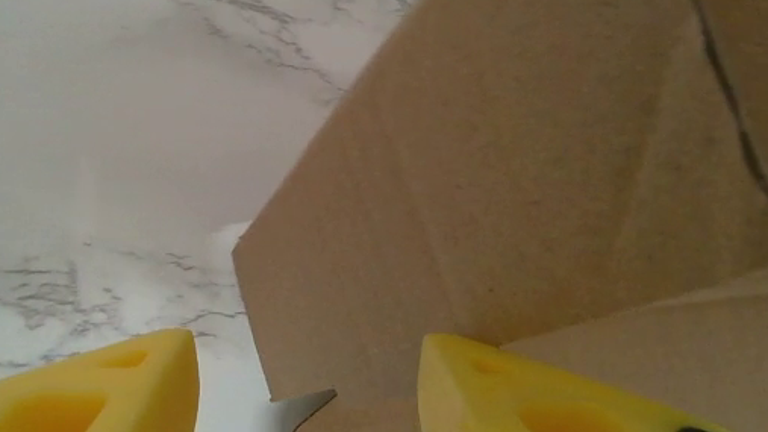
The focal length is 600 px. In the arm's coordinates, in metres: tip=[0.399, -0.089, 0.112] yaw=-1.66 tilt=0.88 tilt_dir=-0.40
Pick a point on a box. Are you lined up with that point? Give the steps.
Box: pixel (547, 176)
Where the gripper would land if lowered vertically: (200, 364)
Error right in the image: about 0.018 m
Error up in the image: about 0.023 m
Image right, in the arm's axes = (cos(yaw), sin(yaw)) = (cos(-1.66), sin(-1.66)) = (-0.089, -0.996)
Image up, in the arm's axes = (-sin(yaw), cos(yaw)) = (0.996, -0.089)
Move = error right * image right + error up * image up = 0.018 * (-0.089, -0.996) + 0.023 * (0.996, -0.089) = (0.021, -0.020) m
Target = tip + move = (0.399, -0.089) + (0.021, -0.020) = (0.420, -0.109) m
Distance to move = sqrt(0.021^2 + (-0.020)^2) = 0.029 m
Lined up (within 0.02 m)? 0.029 >= 0.02, so no
